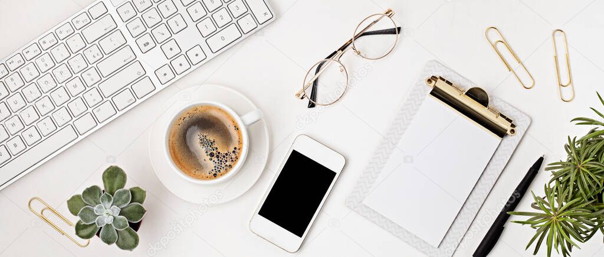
Operator: Compute the depth of pixel x=74, y=54 in camera coordinates. Use cm.
Robot: ~59.1cm.
Operator: Camera-to-white smartphone range in cm?
Robot: ~61.0cm.
Operator: what depth is the blank white paper at
Use cm.
Robot: ~60.5cm.
